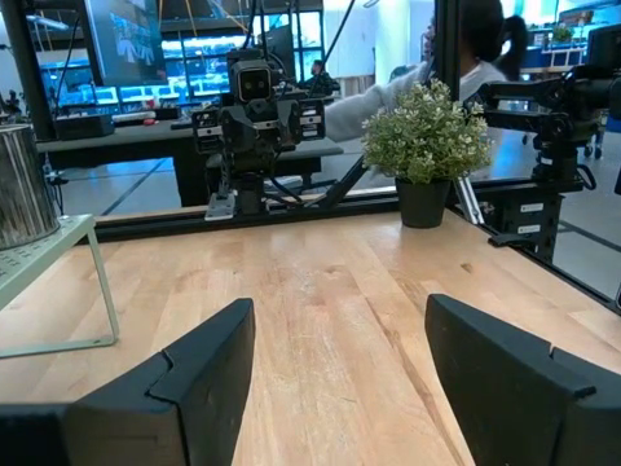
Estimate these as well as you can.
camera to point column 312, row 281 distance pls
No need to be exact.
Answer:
Maybe 542 millimeters.
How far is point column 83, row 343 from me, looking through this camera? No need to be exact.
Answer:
Around 438 millimeters.
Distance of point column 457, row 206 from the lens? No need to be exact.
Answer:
Somewhere near 784 millimeters.
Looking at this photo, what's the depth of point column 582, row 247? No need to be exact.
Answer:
Estimated at 2711 millimeters.
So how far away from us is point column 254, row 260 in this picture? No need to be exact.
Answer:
About 620 millimeters from the camera.
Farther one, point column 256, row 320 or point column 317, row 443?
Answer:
It would be point column 256, row 320.
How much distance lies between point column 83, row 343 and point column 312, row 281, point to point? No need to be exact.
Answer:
272 millimeters
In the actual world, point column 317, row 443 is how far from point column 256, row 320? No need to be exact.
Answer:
Around 186 millimeters, point to point.
